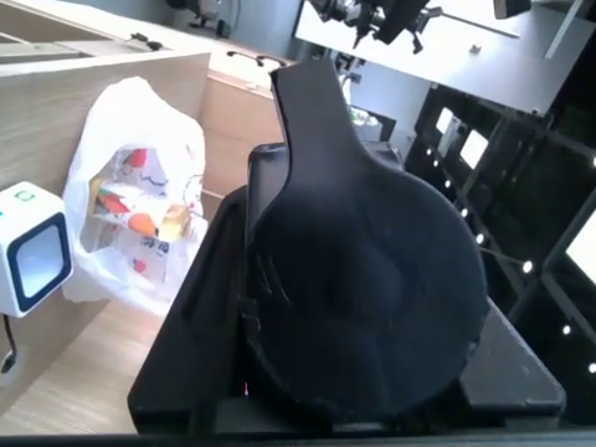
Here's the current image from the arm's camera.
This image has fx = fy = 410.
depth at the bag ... 64.0 centimeters
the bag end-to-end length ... 33.8 centimeters
